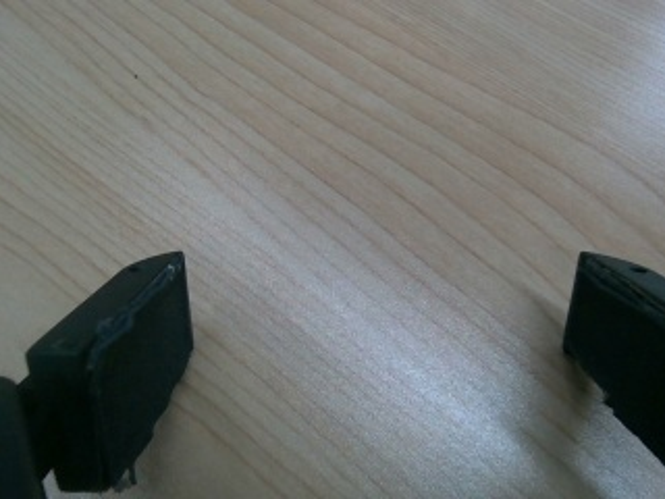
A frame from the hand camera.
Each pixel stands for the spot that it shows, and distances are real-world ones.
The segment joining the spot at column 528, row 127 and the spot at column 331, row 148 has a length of 6 cm.
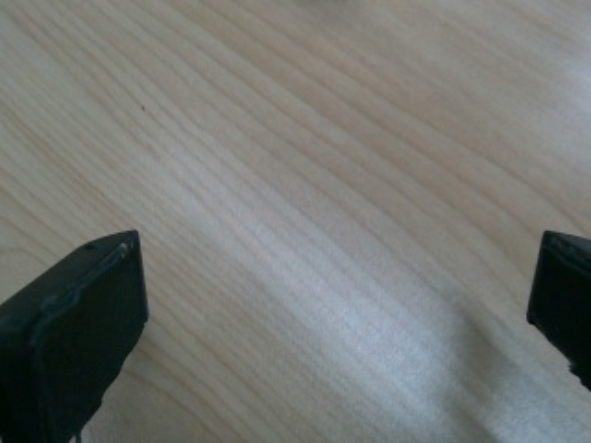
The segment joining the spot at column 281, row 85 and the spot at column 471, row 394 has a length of 12 cm.
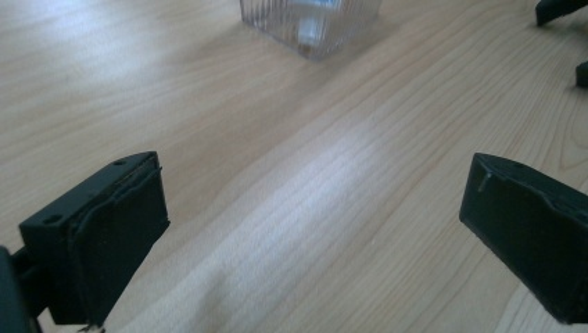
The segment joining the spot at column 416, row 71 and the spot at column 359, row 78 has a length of 5 cm.
